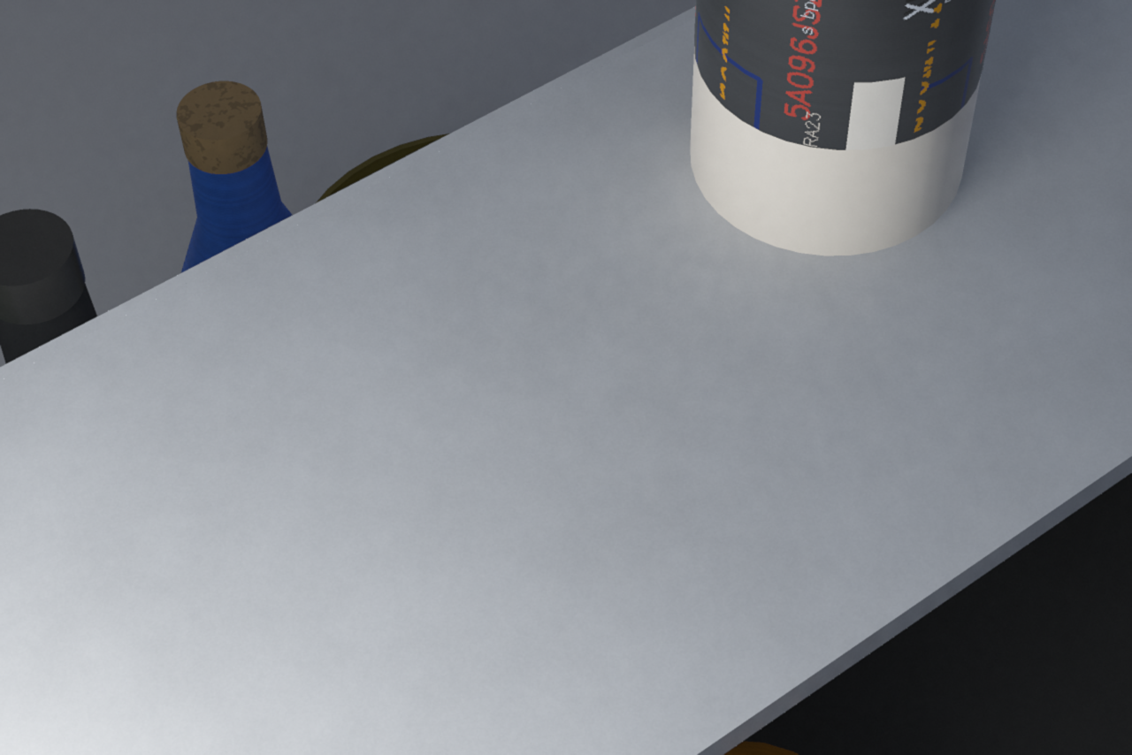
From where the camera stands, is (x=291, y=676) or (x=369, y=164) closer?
(x=291, y=676)

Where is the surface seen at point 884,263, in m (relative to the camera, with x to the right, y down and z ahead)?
(0.085, -0.030, 0.547)

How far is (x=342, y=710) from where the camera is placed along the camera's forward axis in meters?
0.465

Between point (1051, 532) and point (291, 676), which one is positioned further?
point (1051, 532)

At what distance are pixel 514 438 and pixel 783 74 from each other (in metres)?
0.112

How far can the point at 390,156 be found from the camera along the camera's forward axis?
0.962 metres

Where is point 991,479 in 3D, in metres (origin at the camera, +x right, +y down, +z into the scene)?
(0.105, 0.025, 0.502)

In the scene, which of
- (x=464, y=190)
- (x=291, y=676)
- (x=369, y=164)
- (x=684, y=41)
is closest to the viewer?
(x=291, y=676)

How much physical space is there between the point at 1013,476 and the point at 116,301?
57.5cm

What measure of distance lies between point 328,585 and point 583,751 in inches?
2.95

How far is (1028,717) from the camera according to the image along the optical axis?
57.6 cm

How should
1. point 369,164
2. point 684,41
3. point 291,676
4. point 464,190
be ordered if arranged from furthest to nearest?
point 369,164, point 684,41, point 464,190, point 291,676

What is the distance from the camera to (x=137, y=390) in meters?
0.525

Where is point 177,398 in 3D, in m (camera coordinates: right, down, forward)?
(-0.099, 0.005, 0.523)

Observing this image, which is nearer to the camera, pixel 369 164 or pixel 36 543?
pixel 36 543

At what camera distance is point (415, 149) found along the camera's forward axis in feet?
3.168

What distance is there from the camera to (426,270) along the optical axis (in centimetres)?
54.8

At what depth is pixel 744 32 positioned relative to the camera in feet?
1.650

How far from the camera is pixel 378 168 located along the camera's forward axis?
962mm

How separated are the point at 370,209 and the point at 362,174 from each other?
0.399 metres

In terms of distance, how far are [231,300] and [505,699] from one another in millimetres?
143

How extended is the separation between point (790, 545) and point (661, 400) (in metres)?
0.053

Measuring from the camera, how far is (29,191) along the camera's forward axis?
1021mm
